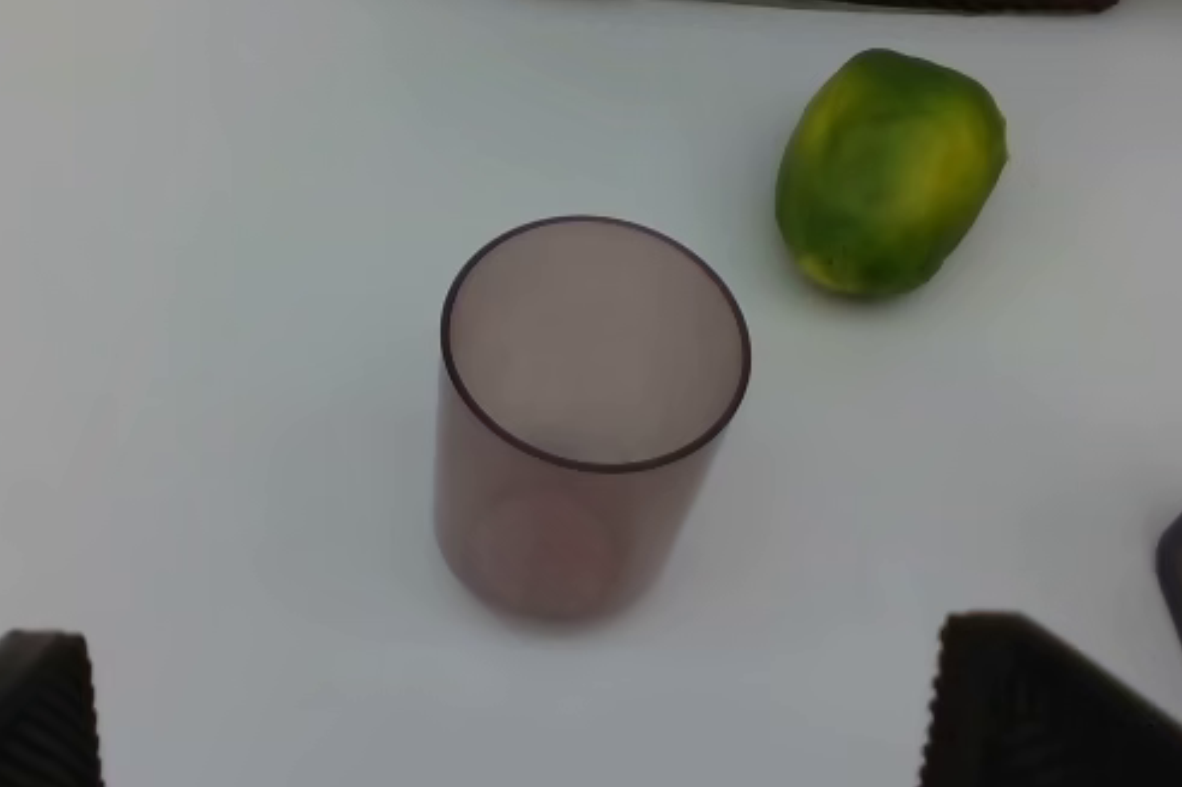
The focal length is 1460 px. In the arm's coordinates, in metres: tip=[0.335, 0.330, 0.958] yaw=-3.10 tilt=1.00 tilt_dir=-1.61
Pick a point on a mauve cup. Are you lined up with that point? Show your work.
Mauve cup: pixel (593, 340)
Going straight down, the gripper lands: below the image
Offset right in the image ≈ 0.051 m
Offset up in the image ≈ 0.157 m
Image right, in the arm's axes = (cos(yaw), sin(yaw)) = (cos(-3.10), sin(-3.10)) = (-0.999, -0.042)
Image up, in the arm's axes = (-sin(yaw), cos(yaw)) = (0.042, -0.999)
Move = offset right × image right + offset up × image up = 0.051 × (-0.999, -0.042) + 0.157 × (0.042, -0.999) = (-0.044, -0.159) m
Target = tip + move = (0.335, 0.330) + (-0.044, -0.159) = (0.291, 0.171) m
Distance to move = √((-0.044)² + (-0.159)²) = 0.165 m
Lined up (within 0.02 m)? 0.165 ≥ 0.02, so no
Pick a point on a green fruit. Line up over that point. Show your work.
Green fruit: pixel (899, 148)
Going straight down, the gripper lands: below the image
Offset right in the image ≈ 0.147 m
Offset up in the image ≈ 0.234 m
Image right, in the arm's axes = (cos(yaw), sin(yaw)) = (cos(-3.10), sin(-3.10)) = (-0.999, -0.042)
Image up, in the arm's axes = (-sin(yaw), cos(yaw)) = (0.042, -0.999)
Move = offset right × image right + offset up × image up = 0.147 × (-0.999, -0.042) + 0.234 × (0.042, -0.999) = (-0.137, -0.240) m
Target = tip + move = (0.335, 0.330) + (-0.137, -0.240) = (0.198, 0.090) m
Distance to move = √((-0.137)² + (-0.240)²) = 0.276 m
Lined up already (within 0.02 m)? 0.276 ≥ 0.02, so no
